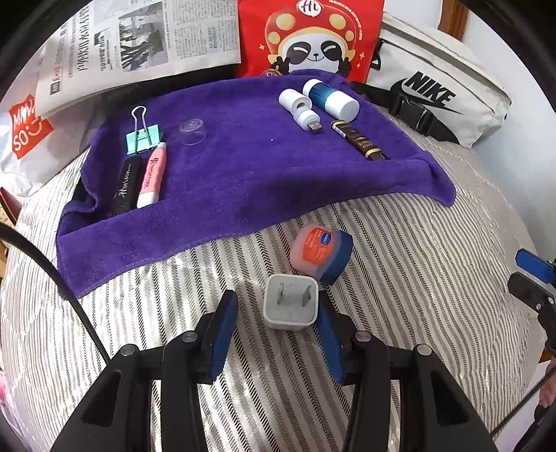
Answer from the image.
<question>Of the orange label at [321, 252] and the dark brown tube at [360, 141], which sits deeper in the scene?</question>
<answer>The dark brown tube</answer>
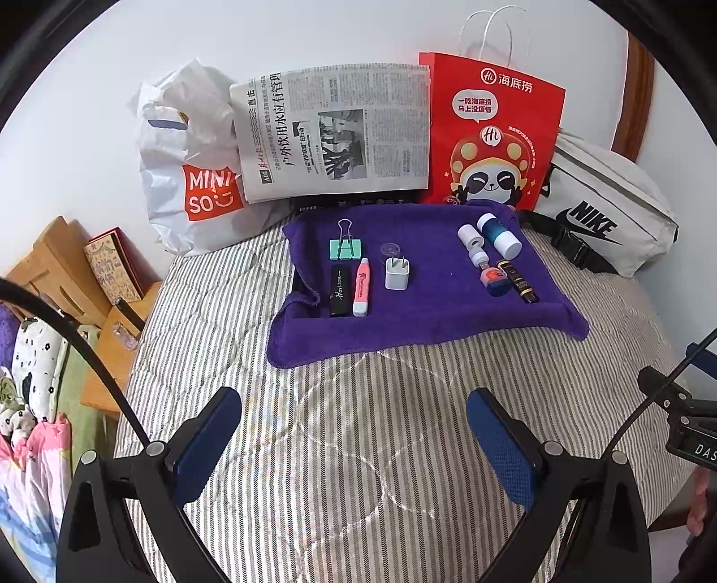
<question>Of the blue-and-white bottle at [498, 236] and the purple towel at [426, 314], which sits deeper in the scene?</question>
<answer>The blue-and-white bottle</answer>
